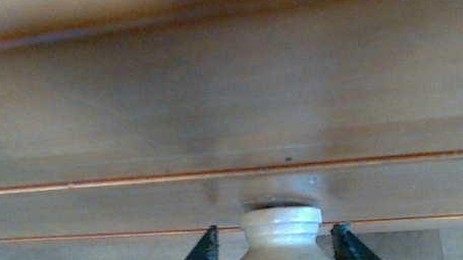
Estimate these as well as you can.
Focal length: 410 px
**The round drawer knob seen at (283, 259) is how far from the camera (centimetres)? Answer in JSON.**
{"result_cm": 8.6}

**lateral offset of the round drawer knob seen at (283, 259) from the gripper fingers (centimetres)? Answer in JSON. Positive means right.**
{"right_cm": 0.2}

